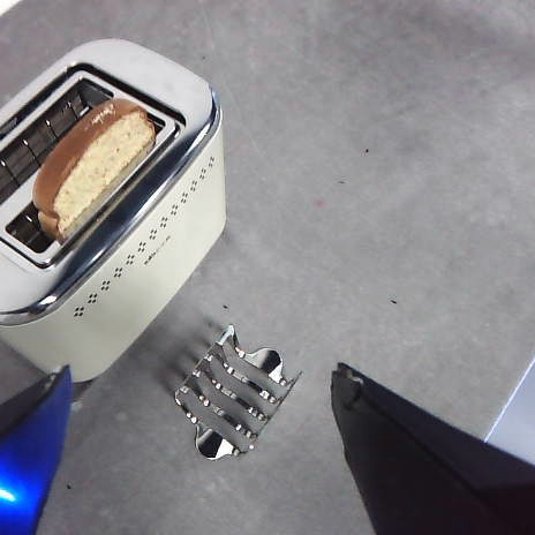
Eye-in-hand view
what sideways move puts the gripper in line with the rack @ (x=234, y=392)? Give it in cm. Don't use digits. three centimetres right
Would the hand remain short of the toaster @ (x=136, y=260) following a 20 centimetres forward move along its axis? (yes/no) yes
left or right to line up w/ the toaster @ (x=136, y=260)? left
